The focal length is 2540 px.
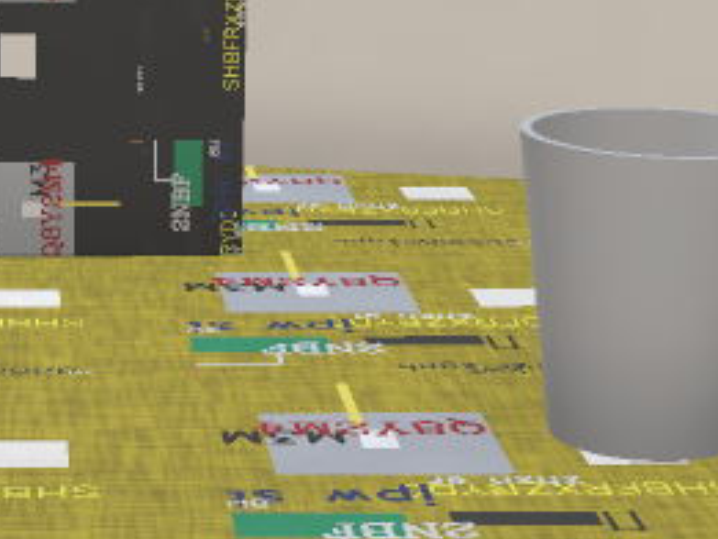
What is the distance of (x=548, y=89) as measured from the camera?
99.5cm

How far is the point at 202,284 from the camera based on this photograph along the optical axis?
824 mm

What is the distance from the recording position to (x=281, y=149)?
1011 mm

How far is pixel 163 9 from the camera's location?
83.9 cm

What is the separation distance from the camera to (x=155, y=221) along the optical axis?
85.6 cm

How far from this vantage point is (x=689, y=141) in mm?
696

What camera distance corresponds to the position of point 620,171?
634 mm
